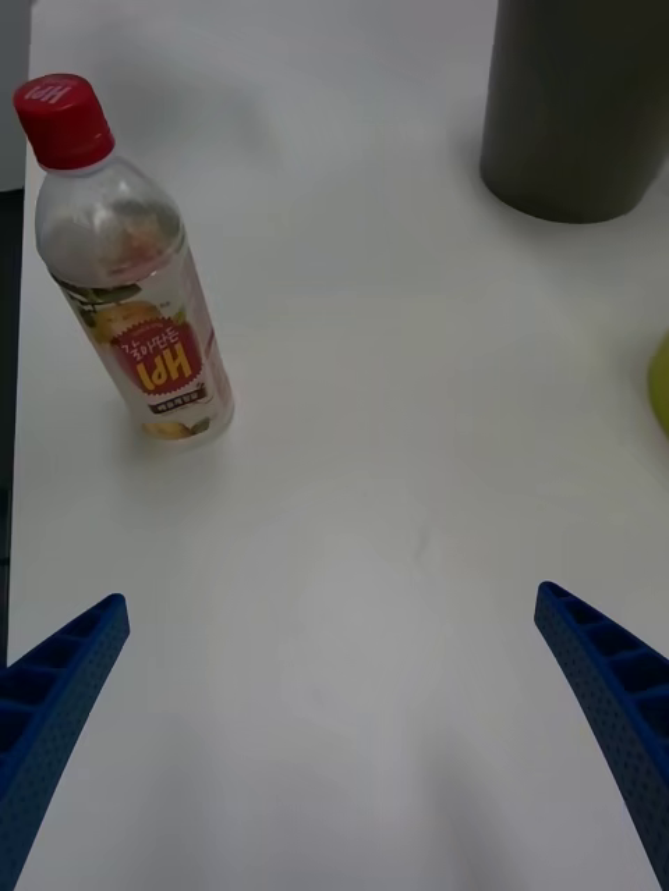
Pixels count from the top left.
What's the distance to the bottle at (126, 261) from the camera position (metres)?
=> 0.238 metres
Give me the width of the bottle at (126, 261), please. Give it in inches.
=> 2.5 inches
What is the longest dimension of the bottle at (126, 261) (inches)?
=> 7.9 inches
